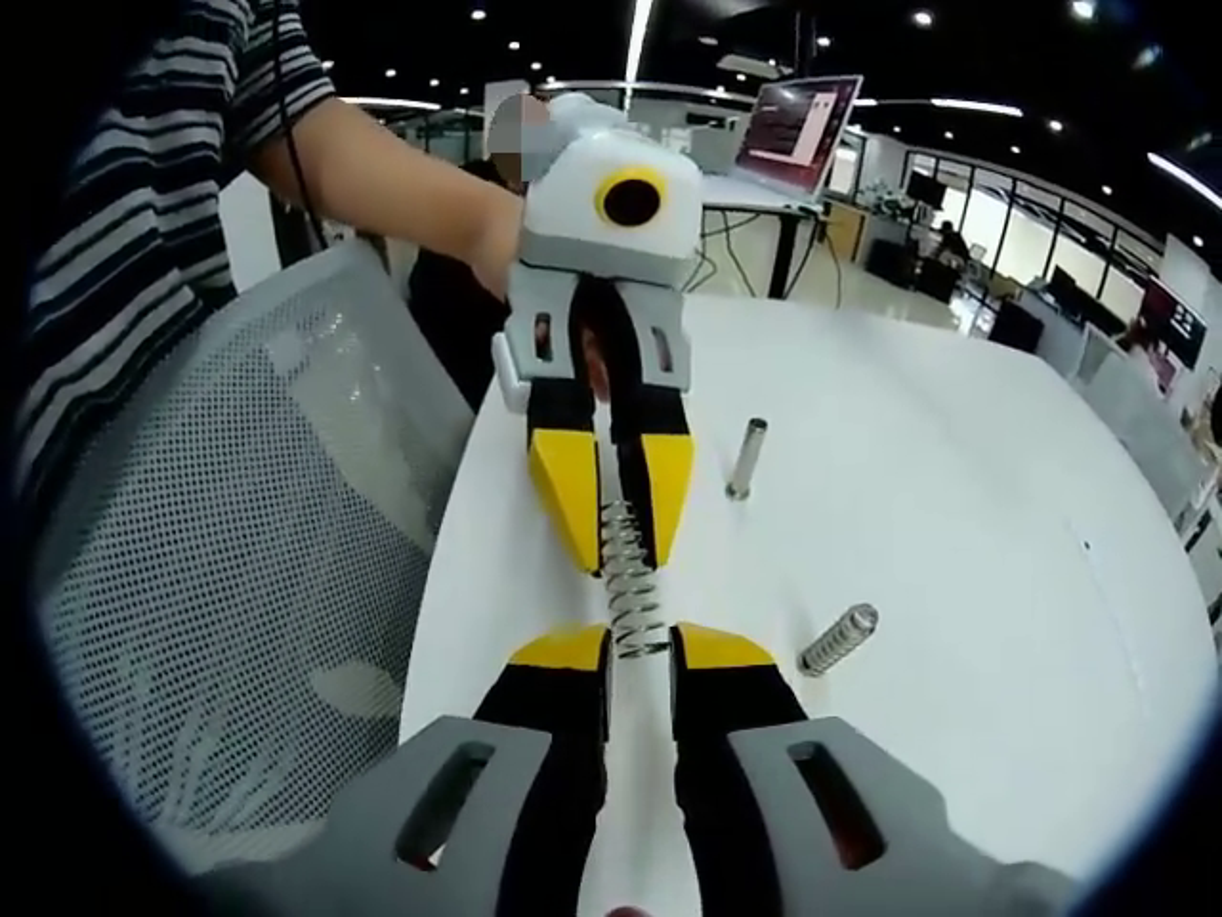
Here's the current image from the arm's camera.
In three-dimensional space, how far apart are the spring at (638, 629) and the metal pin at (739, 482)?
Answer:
My estimate is 14.6 cm.
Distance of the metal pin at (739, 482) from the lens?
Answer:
I'd estimate 24.7 cm.
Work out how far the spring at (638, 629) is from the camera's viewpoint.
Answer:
12.3 cm or so.
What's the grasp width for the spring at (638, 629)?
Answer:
Roughly 1.5 cm.
